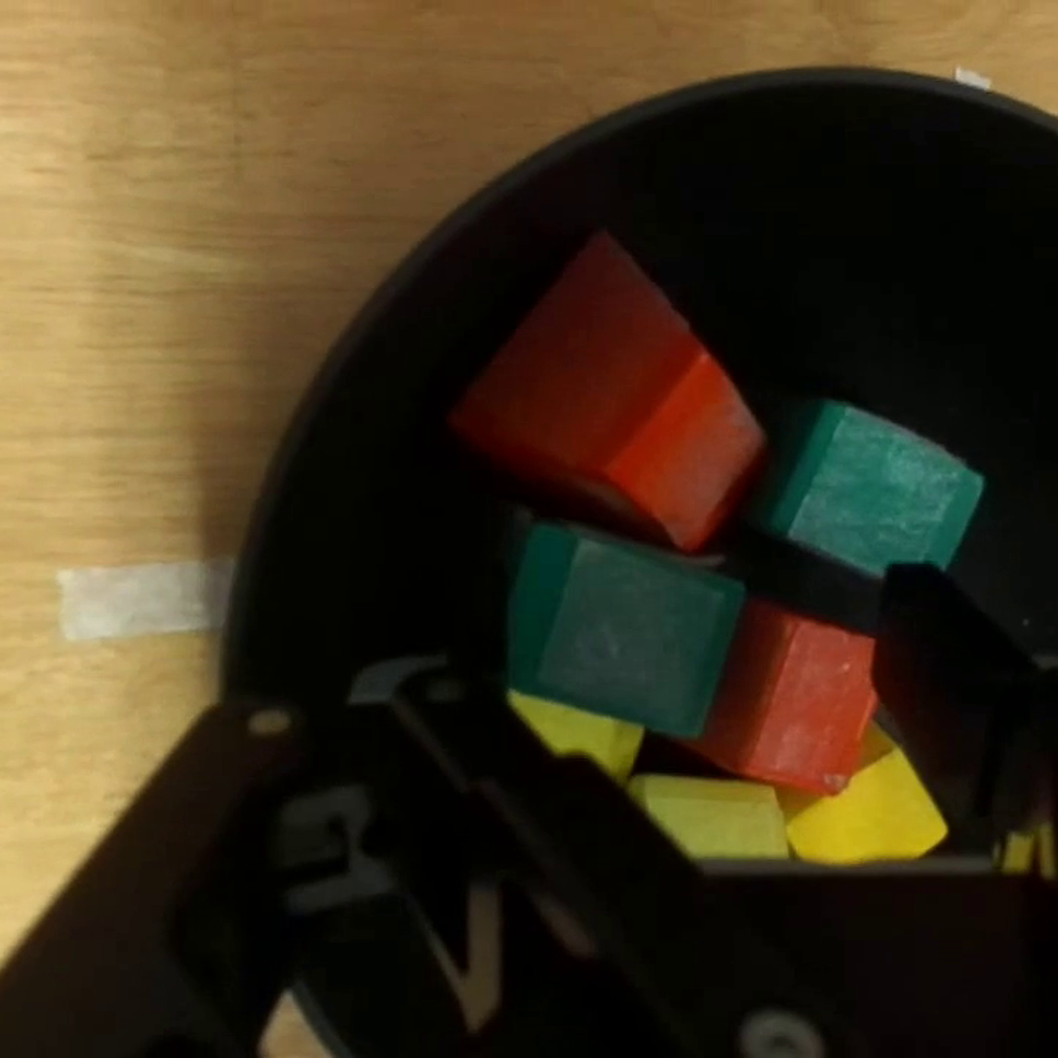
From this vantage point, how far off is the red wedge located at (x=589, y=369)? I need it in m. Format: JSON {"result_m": 0.163}
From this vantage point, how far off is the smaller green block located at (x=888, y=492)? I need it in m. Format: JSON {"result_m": 0.175}
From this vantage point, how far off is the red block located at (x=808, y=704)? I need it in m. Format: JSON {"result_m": 0.173}
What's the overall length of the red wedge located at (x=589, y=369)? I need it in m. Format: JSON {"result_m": 0.044}
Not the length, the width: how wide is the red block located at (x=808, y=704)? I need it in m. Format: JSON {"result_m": 0.026}
